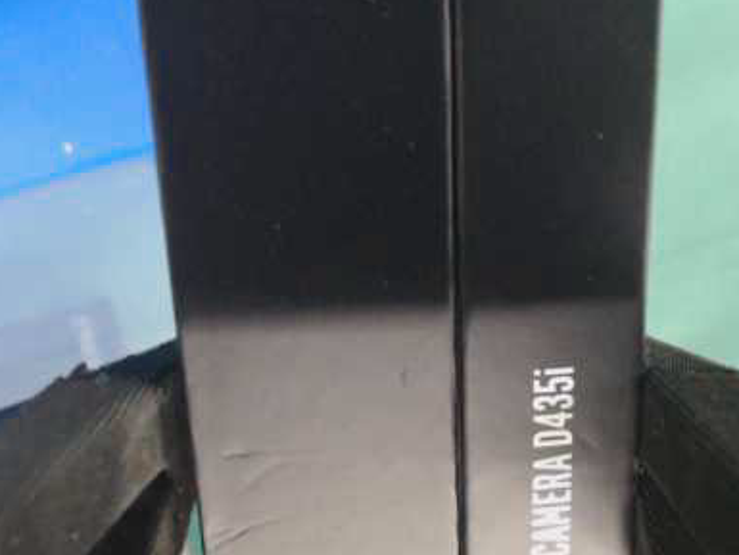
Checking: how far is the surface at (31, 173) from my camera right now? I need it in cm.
I'd estimate 40.3 centimetres.
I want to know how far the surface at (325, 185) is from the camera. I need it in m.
Looks like 0.131 metres.
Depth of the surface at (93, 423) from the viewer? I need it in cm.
It's 13.0 centimetres away.
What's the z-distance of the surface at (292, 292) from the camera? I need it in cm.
Looks like 13.5 centimetres.
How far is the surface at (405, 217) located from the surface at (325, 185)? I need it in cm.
It comes to 0.9 centimetres.
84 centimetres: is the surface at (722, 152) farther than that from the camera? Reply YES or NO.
NO
